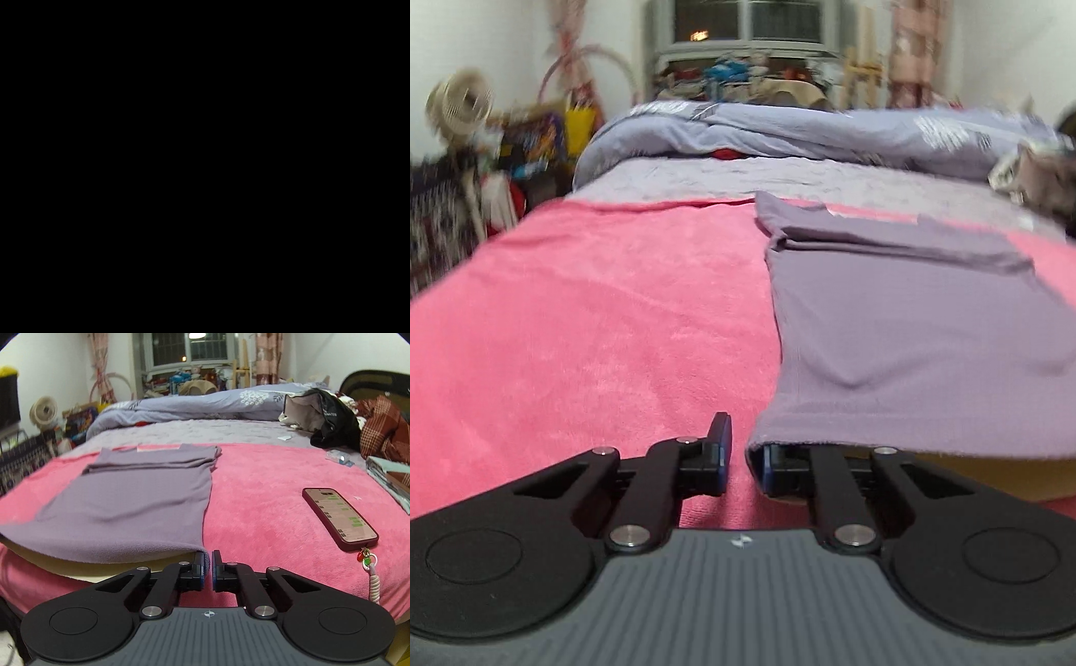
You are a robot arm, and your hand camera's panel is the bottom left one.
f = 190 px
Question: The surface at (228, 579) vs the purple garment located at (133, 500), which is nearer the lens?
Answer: The surface at (228, 579) is the nearer one.

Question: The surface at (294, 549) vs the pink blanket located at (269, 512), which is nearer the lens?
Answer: The surface at (294, 549) is the nearer one.

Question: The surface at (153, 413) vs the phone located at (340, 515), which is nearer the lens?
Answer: The phone located at (340, 515) is the nearer one.

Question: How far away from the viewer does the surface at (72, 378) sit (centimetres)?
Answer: Maybe 156.1 centimetres.

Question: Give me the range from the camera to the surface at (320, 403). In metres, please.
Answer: Somewhere near 0.538 metres.

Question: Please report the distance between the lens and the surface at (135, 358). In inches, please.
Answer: It's about 75.9 inches away.

